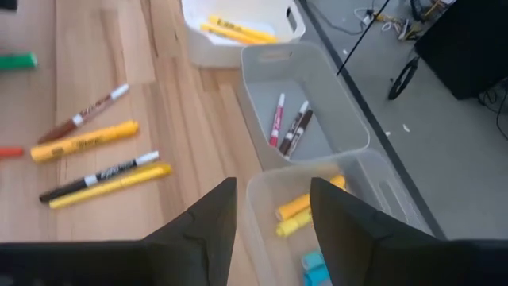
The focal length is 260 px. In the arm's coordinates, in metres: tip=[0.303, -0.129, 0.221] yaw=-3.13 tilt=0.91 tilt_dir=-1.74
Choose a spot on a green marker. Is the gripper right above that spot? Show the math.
Green marker: pixel (21, 60)
Spot straight below the gripper: (216, 256)
Offset right in the picture ≈ -0.293 m
Offset up in the picture ≈ 0.243 m
Picture right, in the arm's axes = (cos(yaw), sin(yaw)) = (cos(-3.13), sin(-3.13)) = (-1.000, -0.012)
Picture up, in the arm's axes = (-sin(yaw), cos(yaw)) = (0.012, -1.000)
Move = offset right × picture right + offset up × picture up = -0.293 × (-1.000, -0.012) + 0.243 × (0.012, -1.000) = (0.296, -0.239) m
Goal = tip + move = (0.303, -0.129) + (0.296, -0.239) = (0.599, -0.368) m
Distance to move = √(0.296² + (-0.239)²) = 0.380 m
Lined up (within 0.02 m)? 0.380 ≥ 0.02, so no
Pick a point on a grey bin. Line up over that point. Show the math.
Grey bin: pixel (286, 68)
Spot straight below the gripper: (216, 256)
Offset right in the picture ≈ 0.095 m
Offset up in the picture ≈ 0.297 m
Picture right, in the arm's axes = (cos(yaw), sin(yaw)) = (cos(-3.13), sin(-3.13)) = (-1.000, -0.012)
Picture up, in the arm's axes = (-sin(yaw), cos(yaw)) = (0.012, -1.000)
Move = offset right × picture right + offset up × picture up = 0.095 × (-1.000, -0.012) + 0.297 × (0.012, -1.000) = (-0.091, -0.298) m
Goal = tip + move = (0.303, -0.129) + (-0.091, -0.298) = (0.212, -0.427) m
Distance to move = √((-0.091)² + (-0.298)²) = 0.312 m
Lined up before moving (within 0.02 m)? 0.312 ≥ 0.02, so no
